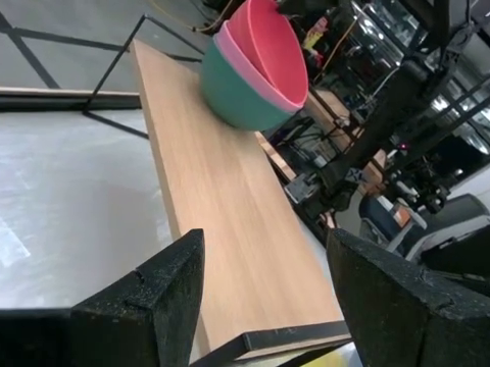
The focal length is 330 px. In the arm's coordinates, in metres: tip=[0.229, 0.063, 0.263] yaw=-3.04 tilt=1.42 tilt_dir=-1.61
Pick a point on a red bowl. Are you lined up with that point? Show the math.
Red bowl: pixel (264, 36)
Going straight down, the gripper lands: below the picture
Error right in the picture ~ 0.012 m
Error up in the picture ~ 0.418 m
Picture right, in the arm's axes = (cos(yaw), sin(yaw)) = (cos(-3.04), sin(-3.04)) = (-0.995, -0.101)
Picture up, in the arm's axes = (-sin(yaw), cos(yaw)) = (0.101, -0.995)
Move = error right * picture right + error up * picture up = 0.012 * (-0.995, -0.101) + 0.418 * (0.101, -0.995) = (0.030, -0.417) m
Goal = tip + move = (0.229, 0.063) + (0.030, -0.417) = (0.259, -0.354) m
Length of the move = sqrt(0.030**2 + (-0.417)**2) = 0.418 m
Lined up (within 0.02 m)? 0.418 >= 0.02, so no
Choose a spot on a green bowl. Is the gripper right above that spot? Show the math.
Green bowl: pixel (235, 101)
Going straight down, the gripper lands: below the picture
Error right in the picture ~ 0.025 m
Error up in the picture ~ 0.321 m
Picture right, in the arm's axes = (cos(yaw), sin(yaw)) = (cos(-3.04), sin(-3.04)) = (-0.995, -0.101)
Picture up, in the arm's axes = (-sin(yaw), cos(yaw)) = (0.101, -0.995)
Move = error right * picture right + error up * picture up = 0.025 * (-0.995, -0.101) + 0.321 * (0.101, -0.995) = (0.008, -0.322) m
Goal = tip + move = (0.229, 0.063) + (0.008, -0.322) = (0.237, -0.259) m
Length of the move = sqrt(0.008**2 + (-0.322)**2) = 0.322 m
Lined up (within 0.02 m)? 0.322 >= 0.02, so no
